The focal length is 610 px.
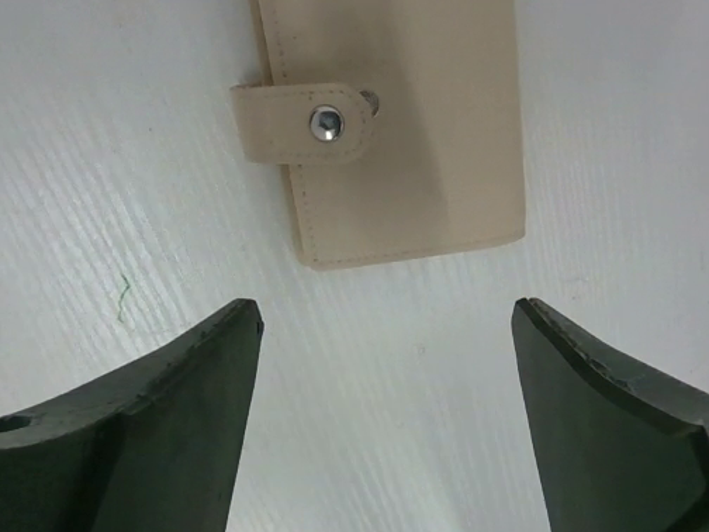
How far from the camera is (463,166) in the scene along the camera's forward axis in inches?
7.58

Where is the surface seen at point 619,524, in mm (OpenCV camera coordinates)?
(36, 35, 82)

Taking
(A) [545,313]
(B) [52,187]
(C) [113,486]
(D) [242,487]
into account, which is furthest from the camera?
(D) [242,487]

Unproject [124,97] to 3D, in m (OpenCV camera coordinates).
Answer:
(-0.068, -0.050, 0.183)

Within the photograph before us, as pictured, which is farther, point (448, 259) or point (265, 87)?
point (448, 259)

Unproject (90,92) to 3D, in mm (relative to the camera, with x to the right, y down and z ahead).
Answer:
(-78, -51, 182)

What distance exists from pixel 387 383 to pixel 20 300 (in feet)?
0.419

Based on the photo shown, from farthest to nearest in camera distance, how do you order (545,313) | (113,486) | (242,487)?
1. (242,487)
2. (545,313)
3. (113,486)

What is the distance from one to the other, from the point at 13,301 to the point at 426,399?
0.482ft

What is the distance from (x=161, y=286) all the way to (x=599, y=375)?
0.153 m

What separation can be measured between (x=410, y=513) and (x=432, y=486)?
15 mm

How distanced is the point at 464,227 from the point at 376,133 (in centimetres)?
4.5

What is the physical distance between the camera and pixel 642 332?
0.238 meters

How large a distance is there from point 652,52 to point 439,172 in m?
0.086

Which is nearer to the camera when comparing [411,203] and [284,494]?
[411,203]

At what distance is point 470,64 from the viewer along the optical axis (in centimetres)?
18.0

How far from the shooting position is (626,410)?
0.261ft

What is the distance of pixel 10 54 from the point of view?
17.6cm

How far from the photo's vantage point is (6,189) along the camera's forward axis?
189mm

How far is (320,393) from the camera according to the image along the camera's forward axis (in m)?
0.228

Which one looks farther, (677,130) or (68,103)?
(677,130)

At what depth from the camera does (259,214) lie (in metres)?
0.201

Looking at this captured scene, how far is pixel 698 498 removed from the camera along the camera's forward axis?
0.060m
